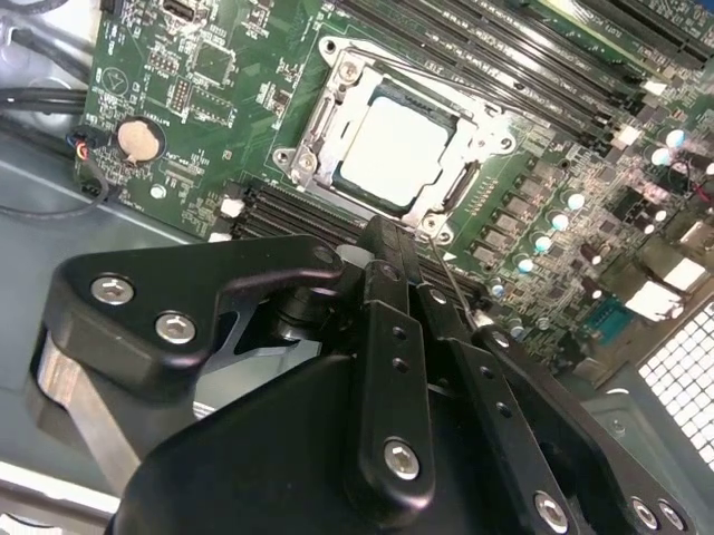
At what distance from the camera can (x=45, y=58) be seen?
0.721 ft

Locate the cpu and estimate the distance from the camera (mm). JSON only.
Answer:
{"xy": [391, 151], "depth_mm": 211}

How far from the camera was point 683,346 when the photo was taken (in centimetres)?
21.3

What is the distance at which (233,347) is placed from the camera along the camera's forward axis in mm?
97

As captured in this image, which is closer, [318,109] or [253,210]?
[318,109]

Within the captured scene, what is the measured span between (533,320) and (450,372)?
19.0 cm

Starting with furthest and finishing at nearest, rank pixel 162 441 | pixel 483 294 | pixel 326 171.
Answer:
1. pixel 483 294
2. pixel 326 171
3. pixel 162 441

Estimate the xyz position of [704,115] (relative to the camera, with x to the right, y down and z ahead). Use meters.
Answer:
(0.164, -0.071, 0.205)

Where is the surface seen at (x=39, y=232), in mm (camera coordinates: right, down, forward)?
(-142, -15, 197)

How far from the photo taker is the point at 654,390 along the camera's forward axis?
8.60 inches

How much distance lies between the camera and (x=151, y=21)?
0.196 m

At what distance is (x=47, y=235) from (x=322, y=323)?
0.159m

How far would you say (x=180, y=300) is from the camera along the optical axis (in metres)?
0.076

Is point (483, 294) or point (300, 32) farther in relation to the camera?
point (483, 294)

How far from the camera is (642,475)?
86mm

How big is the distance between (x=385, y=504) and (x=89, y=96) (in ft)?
0.767

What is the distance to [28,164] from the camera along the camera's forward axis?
9.03 inches
